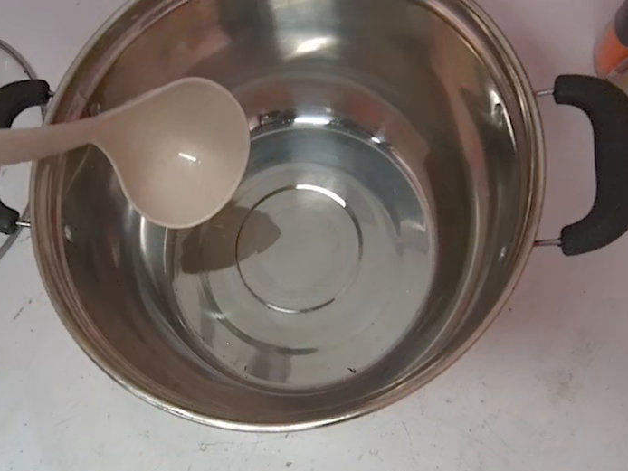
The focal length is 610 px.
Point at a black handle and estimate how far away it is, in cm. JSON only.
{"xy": [623, 155], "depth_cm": 28.0}
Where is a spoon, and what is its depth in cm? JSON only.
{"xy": [176, 136], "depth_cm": 38.5}
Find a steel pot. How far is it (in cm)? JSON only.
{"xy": [279, 317], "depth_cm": 41.6}
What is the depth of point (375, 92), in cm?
40.5
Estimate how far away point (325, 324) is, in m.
0.410
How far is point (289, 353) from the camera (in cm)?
40.7
